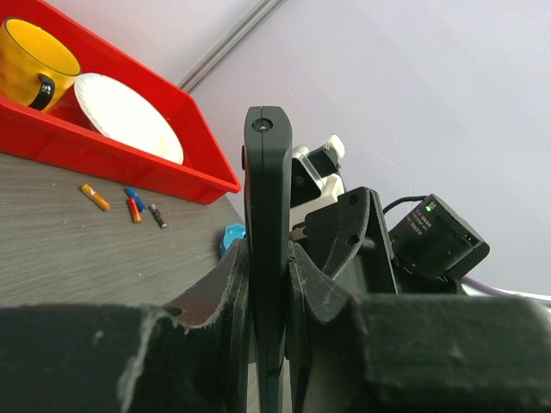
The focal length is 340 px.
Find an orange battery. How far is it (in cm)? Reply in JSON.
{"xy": [87, 189], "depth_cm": 44.1}
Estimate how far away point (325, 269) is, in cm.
19.1
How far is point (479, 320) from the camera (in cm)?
3.3
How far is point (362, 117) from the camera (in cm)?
75.1
